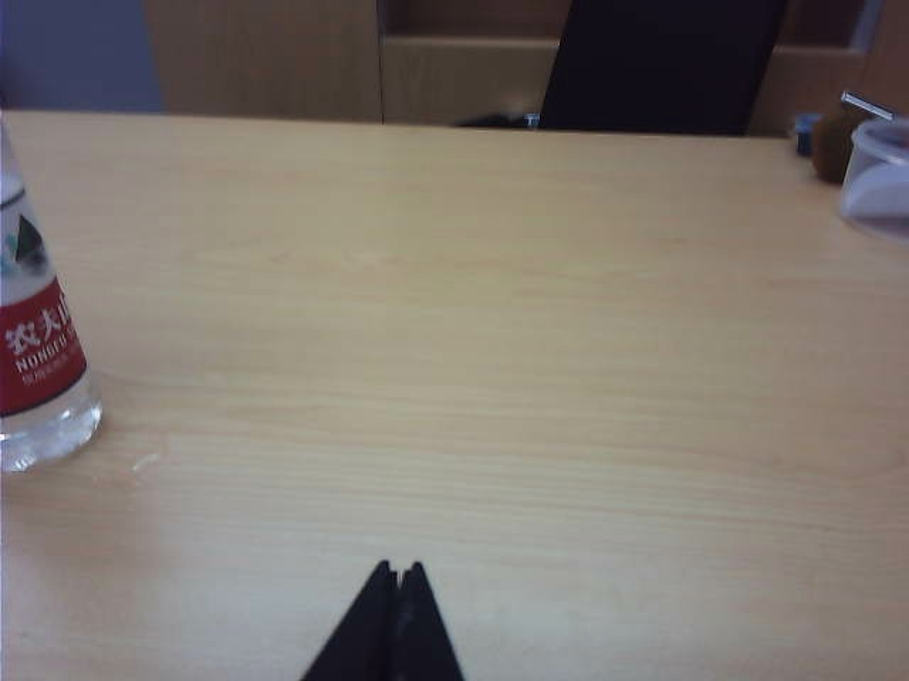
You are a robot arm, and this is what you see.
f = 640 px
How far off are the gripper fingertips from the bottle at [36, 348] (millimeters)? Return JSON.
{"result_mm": 258}
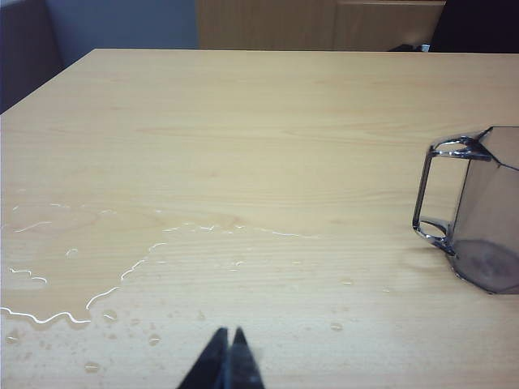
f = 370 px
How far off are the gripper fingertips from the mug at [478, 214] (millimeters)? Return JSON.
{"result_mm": 219}
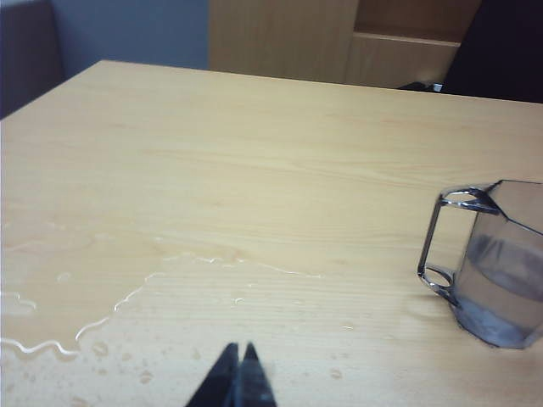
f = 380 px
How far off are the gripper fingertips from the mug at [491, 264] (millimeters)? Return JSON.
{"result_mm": 219}
